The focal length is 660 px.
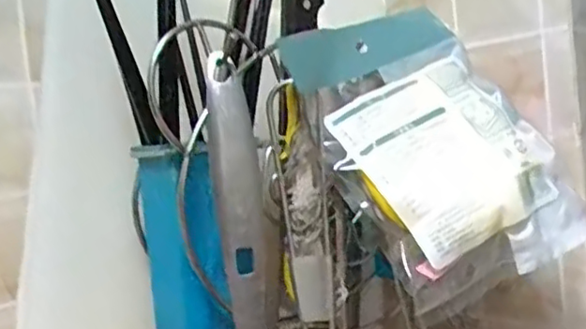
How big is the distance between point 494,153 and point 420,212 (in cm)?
6.2

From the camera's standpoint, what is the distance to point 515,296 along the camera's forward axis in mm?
525

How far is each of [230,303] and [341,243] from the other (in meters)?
0.091

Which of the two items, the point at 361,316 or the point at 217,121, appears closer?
the point at 217,121

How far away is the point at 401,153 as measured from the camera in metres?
0.374

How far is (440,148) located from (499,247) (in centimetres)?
6.4

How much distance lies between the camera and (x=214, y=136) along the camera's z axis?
0.359m

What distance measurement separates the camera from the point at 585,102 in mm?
478

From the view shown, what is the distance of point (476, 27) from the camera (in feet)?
1.703

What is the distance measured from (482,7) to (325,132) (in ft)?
0.700

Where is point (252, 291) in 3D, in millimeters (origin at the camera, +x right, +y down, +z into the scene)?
(-22, 69, 364)

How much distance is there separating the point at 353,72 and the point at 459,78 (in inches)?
2.61

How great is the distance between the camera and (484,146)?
383mm

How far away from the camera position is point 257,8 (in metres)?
0.408

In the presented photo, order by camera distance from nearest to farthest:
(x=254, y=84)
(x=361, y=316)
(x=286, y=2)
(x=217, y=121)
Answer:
(x=217, y=121), (x=254, y=84), (x=286, y=2), (x=361, y=316)

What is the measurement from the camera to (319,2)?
47.6cm

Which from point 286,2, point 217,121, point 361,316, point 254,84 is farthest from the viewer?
point 361,316

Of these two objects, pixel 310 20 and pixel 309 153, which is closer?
pixel 309 153

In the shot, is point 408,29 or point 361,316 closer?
point 408,29

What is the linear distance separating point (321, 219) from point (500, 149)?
0.368 ft

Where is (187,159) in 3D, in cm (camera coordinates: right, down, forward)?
(-5.8, -0.3, 36.3)

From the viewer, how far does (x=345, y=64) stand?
1.347ft

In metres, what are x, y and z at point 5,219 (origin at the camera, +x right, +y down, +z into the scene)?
(-0.197, 0.038, 0.459)
